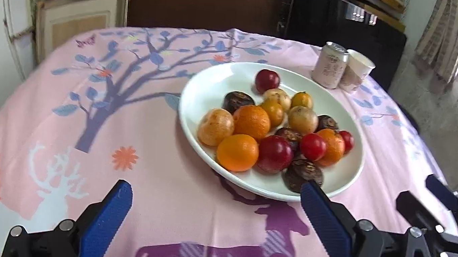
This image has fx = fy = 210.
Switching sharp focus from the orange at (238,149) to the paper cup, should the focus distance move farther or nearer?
Farther.

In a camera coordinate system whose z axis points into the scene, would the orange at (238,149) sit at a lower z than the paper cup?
Yes.

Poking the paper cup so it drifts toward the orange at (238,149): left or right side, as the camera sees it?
Right.

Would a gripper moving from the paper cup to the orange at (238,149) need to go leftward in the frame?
Yes.

